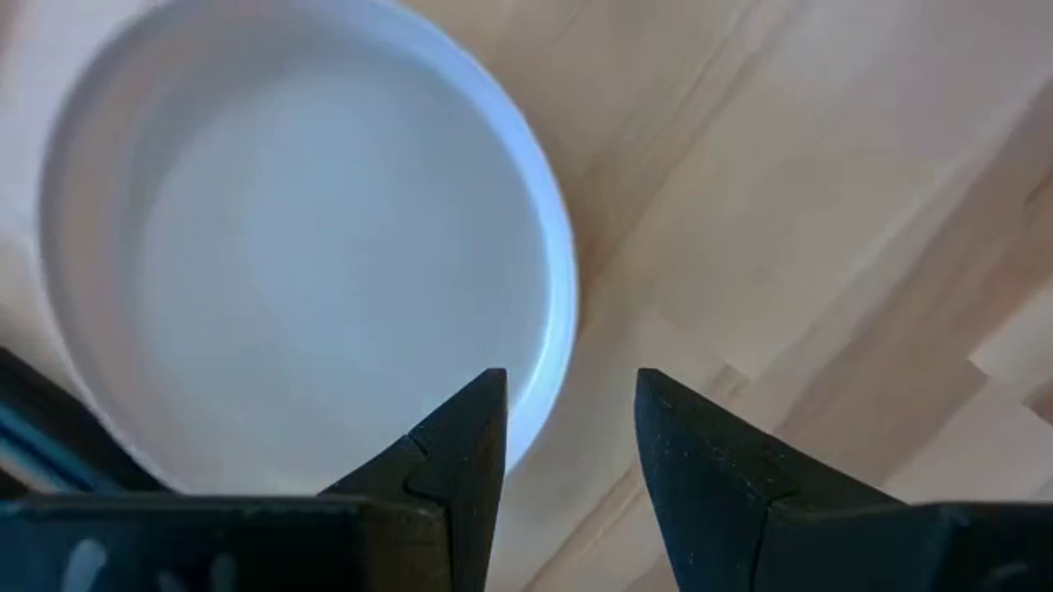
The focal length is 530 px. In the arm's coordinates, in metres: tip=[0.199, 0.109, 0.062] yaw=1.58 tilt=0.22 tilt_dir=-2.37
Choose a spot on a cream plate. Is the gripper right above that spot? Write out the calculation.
Cream plate: at (315, 247)
Spot straight below the gripper: (594, 316)
Error right in the picture ≈ -0.099 m
Error up in the picture ≈ 0.023 m
Picture right, in the arm's axes = (cos(yaw), sin(yaw)) = (cos(1.58), sin(1.58)) = (-0.009, 1.000)
Picture up, in the arm's axes = (-sin(yaw), cos(yaw)) = (-1.000, -0.009)
Move = error right * picture right + error up * picture up = -0.099 * (-0.009, 1.000) + 0.023 * (-1.000, -0.009) = (-0.022, -0.099) m
Target = tip + move = (0.199, 0.109) + (-0.022, -0.099) = (0.177, 0.010) m
Distance to move = sqrt((-0.022)^2 + (-0.099)^2) = 0.101 m
Lined up (within 0.02 m)? 0.101 >= 0.02, so no
